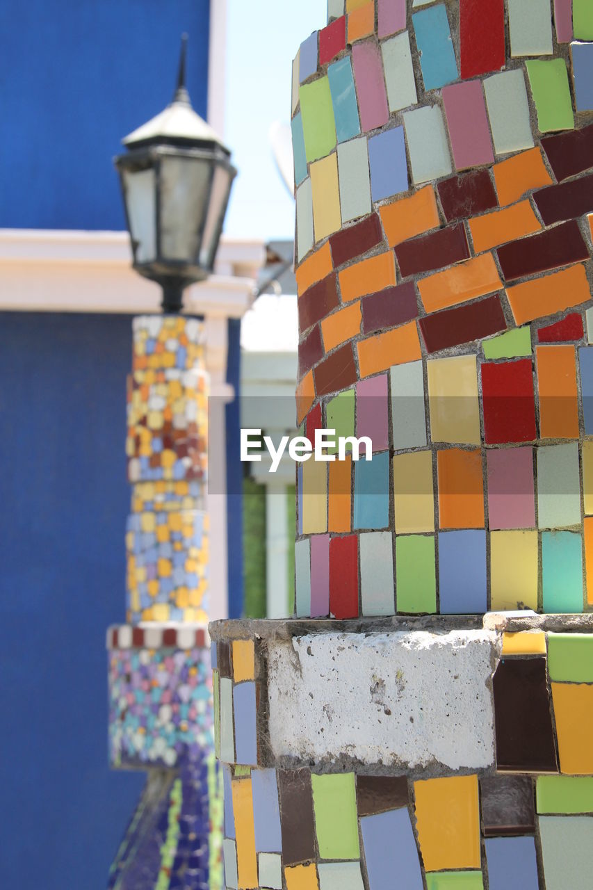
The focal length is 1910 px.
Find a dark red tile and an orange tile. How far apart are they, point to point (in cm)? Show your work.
Dark red tile: pixel (523, 717), depth ≈ 180.0 cm
Orange tile: pixel (557, 391), depth ≈ 193.4 cm
Gap in the image plane ≈ 31.5 cm
Depth gap = 193.4 − 180.0 = 13.4 cm
Straight-line distance = √(gap in the image plane² + depth gap²) = √(31.5² + 13.4²) = 34.2 cm
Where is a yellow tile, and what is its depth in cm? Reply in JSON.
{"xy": [448, 822], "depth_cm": 183.4}
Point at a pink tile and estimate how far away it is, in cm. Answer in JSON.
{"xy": [468, 124], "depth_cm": 199.9}
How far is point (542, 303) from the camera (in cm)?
194.4
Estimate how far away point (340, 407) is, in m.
2.079
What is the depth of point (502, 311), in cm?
196.3
